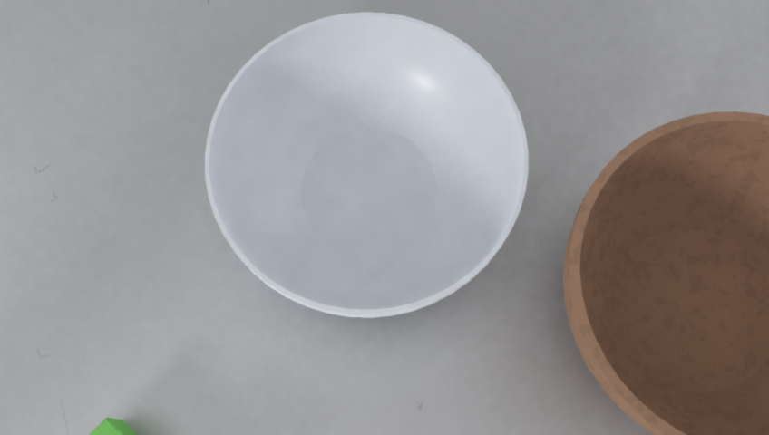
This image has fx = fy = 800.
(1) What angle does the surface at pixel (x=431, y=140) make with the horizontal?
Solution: 29°
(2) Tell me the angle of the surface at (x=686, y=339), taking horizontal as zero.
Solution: 0°
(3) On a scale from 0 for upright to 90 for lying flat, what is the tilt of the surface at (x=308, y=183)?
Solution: 90°
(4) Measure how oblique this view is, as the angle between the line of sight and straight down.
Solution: 17°
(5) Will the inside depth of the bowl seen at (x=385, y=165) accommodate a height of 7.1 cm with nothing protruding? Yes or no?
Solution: no
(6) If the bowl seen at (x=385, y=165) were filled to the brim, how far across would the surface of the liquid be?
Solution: 9.9 cm
